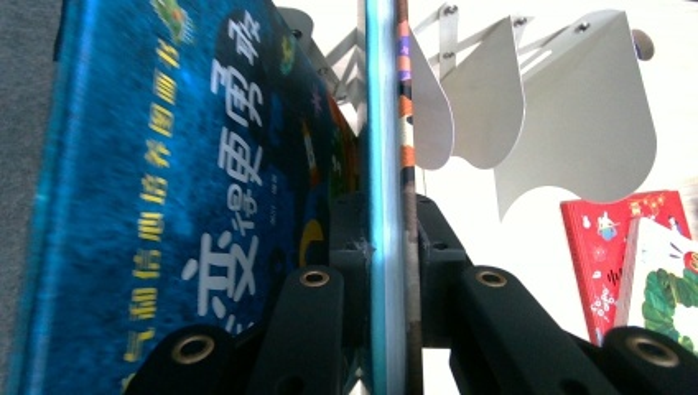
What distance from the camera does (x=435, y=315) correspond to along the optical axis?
8.0cm

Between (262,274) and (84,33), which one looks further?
(262,274)

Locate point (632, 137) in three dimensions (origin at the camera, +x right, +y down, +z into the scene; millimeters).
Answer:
(206, -44, 257)

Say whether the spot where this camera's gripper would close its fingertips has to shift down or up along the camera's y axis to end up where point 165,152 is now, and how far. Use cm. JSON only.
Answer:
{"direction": "up", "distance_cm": 2.0}

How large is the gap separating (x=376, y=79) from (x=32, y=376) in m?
0.090

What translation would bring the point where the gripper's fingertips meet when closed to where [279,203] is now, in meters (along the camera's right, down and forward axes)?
(-0.042, -0.005, 0.050)

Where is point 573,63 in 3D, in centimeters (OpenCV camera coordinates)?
(18.3, -10.9, 28.8)

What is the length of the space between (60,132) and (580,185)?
0.345 metres

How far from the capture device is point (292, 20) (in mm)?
198

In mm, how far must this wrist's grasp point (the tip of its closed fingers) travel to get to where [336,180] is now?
144

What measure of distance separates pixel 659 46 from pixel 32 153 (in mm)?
1263

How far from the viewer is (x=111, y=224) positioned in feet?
0.265

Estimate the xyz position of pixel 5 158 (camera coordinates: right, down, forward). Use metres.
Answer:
(-0.812, -0.092, 0.840)

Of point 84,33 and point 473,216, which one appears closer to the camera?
point 84,33

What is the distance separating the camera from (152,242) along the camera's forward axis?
0.301ft

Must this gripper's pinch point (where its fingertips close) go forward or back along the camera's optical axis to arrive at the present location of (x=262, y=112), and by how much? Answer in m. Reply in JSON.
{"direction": "forward", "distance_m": 0.039}

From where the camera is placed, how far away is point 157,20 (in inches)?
3.86

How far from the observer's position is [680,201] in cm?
44.8

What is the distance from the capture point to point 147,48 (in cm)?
9.4

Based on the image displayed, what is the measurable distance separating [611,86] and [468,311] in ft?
0.937

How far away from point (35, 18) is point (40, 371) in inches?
48.39

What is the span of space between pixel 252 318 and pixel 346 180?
166 mm

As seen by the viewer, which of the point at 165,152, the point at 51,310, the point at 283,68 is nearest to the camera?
the point at 51,310

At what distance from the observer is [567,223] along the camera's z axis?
1.342 ft

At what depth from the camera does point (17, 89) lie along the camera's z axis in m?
0.871

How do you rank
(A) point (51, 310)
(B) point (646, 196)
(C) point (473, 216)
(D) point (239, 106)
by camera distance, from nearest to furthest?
1. (A) point (51, 310)
2. (D) point (239, 106)
3. (C) point (473, 216)
4. (B) point (646, 196)

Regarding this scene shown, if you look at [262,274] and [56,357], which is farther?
[262,274]
